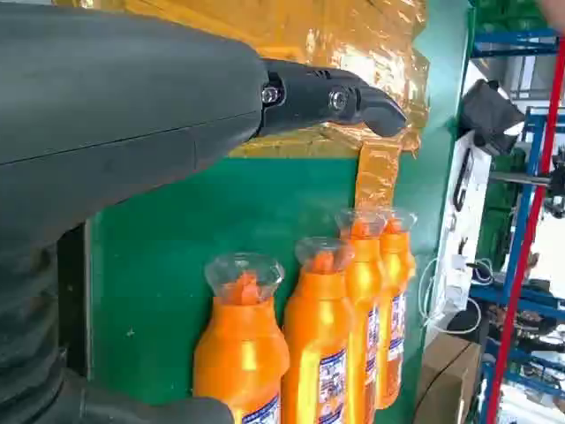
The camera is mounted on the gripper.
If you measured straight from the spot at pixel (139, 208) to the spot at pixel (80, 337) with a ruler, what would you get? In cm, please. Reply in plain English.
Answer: The 3D distance between the spot at pixel (139, 208) and the spot at pixel (80, 337) comes to 8.4 cm.
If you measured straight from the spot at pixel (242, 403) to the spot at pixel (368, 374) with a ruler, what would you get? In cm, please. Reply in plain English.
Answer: The 3D distance between the spot at pixel (242, 403) and the spot at pixel (368, 374) comes to 23.0 cm.
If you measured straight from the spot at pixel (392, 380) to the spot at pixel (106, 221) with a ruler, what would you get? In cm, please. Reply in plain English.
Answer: The 3D distance between the spot at pixel (392, 380) and the spot at pixel (106, 221) comes to 47.4 cm.
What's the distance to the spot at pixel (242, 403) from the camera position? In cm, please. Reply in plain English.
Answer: From the lens, the spot at pixel (242, 403) is about 28.9 cm away.
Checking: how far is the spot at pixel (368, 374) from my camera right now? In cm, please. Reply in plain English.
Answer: The spot at pixel (368, 374) has a depth from the camera of 46.4 cm.
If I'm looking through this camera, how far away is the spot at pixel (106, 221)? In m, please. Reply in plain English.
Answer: Measured from the camera, the spot at pixel (106, 221) is 0.232 m away.
